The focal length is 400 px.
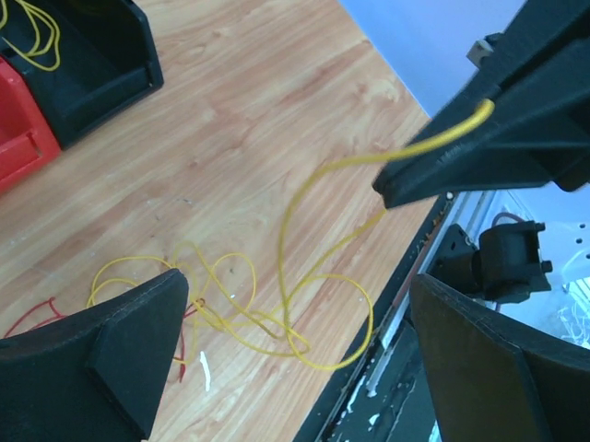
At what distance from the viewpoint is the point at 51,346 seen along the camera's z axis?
0.072m

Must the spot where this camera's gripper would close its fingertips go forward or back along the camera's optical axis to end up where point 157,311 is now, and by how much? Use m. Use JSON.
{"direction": "back", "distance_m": 0.031}

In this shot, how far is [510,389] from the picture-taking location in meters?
0.076

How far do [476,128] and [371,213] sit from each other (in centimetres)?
41.0

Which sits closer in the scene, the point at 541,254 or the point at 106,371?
the point at 106,371

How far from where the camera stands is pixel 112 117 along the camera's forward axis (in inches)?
14.03

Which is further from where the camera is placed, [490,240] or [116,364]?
[490,240]

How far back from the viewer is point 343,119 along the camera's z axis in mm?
557

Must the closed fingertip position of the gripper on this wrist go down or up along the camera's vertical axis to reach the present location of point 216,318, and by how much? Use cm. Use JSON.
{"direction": "down", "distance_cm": 7.1}

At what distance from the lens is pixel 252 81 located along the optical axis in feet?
1.606

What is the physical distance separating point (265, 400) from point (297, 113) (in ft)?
1.111

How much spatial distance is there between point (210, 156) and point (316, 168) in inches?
5.50

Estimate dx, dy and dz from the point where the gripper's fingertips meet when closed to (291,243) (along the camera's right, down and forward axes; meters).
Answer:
(-0.005, 0.005, 0.298)

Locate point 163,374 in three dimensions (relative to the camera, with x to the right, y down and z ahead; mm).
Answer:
(-41, 48, 124)

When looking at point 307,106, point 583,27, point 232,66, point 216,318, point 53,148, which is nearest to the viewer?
point 583,27

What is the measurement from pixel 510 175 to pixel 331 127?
40.2cm

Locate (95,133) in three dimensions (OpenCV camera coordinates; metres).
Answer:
(-0.184, -0.081, 0.367)

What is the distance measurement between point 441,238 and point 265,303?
0.313m

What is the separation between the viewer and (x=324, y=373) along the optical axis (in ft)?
1.368

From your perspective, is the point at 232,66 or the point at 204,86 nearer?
the point at 204,86

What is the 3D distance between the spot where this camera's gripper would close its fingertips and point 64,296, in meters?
0.249

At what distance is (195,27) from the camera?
468 mm

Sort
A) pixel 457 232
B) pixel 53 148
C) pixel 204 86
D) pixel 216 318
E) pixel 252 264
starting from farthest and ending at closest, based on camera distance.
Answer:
pixel 457 232, pixel 204 86, pixel 252 264, pixel 216 318, pixel 53 148

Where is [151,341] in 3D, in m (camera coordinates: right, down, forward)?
(-0.041, 0.034, 0.114)

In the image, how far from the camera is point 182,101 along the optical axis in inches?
16.86

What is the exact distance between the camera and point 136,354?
10.3cm
